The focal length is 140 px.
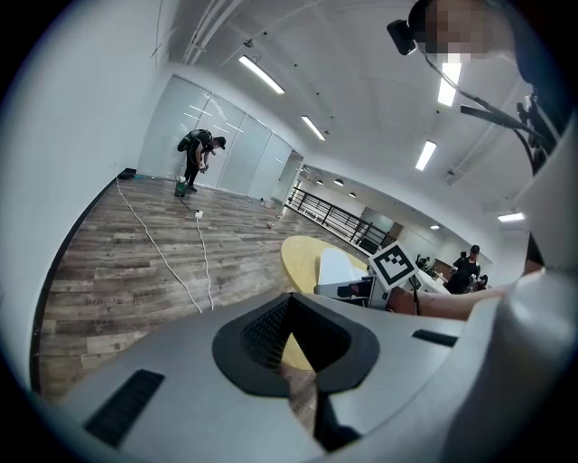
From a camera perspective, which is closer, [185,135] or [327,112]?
[185,135]

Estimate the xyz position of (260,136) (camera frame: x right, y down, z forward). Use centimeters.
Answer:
(-94.1, -296.4, 380.8)

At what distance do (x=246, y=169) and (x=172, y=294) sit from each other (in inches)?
165.69

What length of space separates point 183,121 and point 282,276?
3.934 m

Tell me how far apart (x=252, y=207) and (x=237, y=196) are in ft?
2.935

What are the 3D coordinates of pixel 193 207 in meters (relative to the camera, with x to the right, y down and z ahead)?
(-1.630, -0.369, 2.021)

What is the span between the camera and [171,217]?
147.0 cm

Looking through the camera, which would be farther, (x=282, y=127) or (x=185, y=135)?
(x=282, y=127)

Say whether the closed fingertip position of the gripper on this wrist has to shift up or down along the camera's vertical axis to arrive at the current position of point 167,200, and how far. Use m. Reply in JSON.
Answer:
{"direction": "up", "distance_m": 0.538}

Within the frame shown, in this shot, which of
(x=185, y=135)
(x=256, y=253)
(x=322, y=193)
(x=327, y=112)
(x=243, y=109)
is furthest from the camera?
(x=322, y=193)

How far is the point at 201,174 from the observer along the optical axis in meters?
3.225

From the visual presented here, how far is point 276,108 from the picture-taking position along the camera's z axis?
3.513 meters

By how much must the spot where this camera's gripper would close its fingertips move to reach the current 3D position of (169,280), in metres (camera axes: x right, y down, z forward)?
(-0.898, 0.326, 0.670)

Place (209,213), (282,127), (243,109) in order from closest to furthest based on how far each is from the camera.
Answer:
(209,213) < (243,109) < (282,127)

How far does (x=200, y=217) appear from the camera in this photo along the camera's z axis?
182.4 cm

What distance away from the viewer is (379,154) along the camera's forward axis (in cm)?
399.2

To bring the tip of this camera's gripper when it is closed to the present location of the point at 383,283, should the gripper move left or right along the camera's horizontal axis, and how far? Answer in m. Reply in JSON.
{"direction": "right", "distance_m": 0.146}

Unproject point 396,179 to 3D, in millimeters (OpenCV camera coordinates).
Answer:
(3557, -1680, 3787)

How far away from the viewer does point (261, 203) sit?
4.665 m

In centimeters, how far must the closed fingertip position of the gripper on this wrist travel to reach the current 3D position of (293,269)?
26.3

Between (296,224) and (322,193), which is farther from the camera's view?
(322,193)

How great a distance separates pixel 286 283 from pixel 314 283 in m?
1.172

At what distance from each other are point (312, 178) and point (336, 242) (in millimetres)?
4087

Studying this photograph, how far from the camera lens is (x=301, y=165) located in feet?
18.642

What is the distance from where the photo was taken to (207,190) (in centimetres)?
331.2

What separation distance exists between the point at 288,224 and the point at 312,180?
4.251 metres

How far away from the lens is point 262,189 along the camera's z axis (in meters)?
5.008
